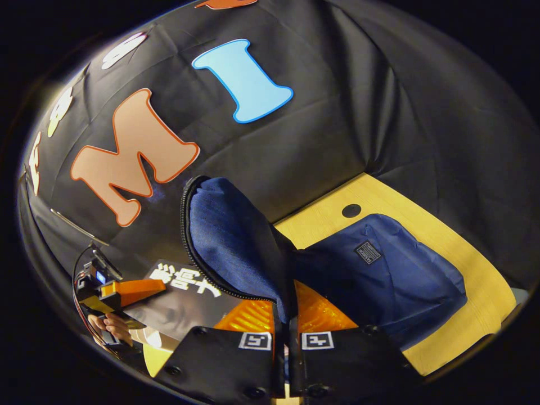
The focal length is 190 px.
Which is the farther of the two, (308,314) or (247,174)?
(247,174)

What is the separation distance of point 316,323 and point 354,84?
1.778 feet

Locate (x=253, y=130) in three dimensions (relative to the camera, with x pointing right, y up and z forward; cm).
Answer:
(-4.1, 19.3, 39.2)

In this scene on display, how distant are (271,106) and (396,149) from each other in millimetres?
403

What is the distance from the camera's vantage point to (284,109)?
1.226 feet

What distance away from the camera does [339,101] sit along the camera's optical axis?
1.219ft

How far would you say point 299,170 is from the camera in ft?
1.542

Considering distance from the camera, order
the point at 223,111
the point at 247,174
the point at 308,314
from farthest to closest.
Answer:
the point at 247,174 > the point at 223,111 > the point at 308,314

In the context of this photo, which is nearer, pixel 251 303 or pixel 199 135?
pixel 251 303

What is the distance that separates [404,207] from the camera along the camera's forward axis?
0.326 meters

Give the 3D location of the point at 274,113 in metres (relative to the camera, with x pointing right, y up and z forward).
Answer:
(0.006, 0.237, 0.377)

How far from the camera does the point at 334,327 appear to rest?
0.068m

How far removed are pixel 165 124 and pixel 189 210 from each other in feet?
1.223

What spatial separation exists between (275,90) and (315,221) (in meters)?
0.398

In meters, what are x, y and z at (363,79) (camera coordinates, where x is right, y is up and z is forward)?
(0.237, 0.383, 0.323)

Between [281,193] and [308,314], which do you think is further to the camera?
[281,193]

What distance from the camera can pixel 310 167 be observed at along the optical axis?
1.540ft

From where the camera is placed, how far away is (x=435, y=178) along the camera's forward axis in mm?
428

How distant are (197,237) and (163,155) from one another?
38.2 cm

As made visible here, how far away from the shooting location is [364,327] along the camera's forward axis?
57mm

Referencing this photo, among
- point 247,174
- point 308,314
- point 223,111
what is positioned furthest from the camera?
point 247,174

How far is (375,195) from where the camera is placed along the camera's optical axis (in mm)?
415

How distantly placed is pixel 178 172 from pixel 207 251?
1.260 feet
